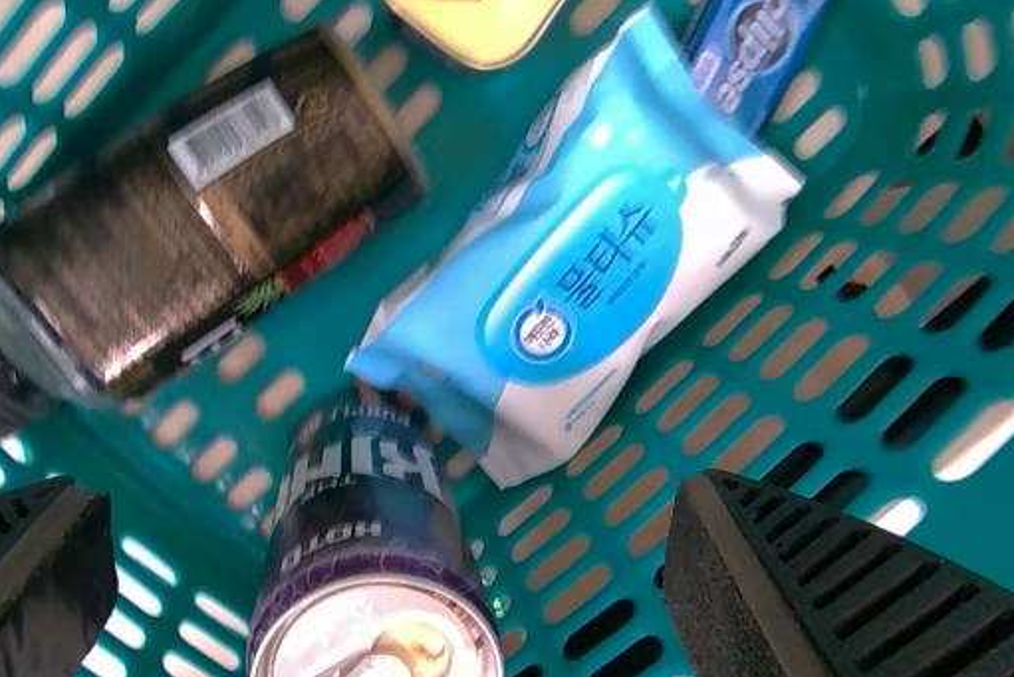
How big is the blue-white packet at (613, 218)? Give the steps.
Real span ≈ 14.1 cm
Opposite edges: (431, 419), (713, 109)
Span in pixels = √((713 − 431)² + (419 − 109)²) = 419 px
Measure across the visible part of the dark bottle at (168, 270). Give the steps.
Real span ≈ 6.0 cm
Opposite edges: (99, 161), (217, 347)
Span in pixels = √((217 − 99)² + (347 − 161)²) = 220 px
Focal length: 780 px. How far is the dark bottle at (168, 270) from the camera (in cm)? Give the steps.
Depth = focal length × real span / span in pixels = 780 × 6.0 / 220 = 21.3 cm
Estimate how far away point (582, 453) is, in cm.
28.3
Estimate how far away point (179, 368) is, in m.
0.234
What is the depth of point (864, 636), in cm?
8.0
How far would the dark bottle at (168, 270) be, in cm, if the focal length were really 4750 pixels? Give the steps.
Depth = focal length × real span / span in pixels = 4750 × 6.0 / 220 = 129.5 cm
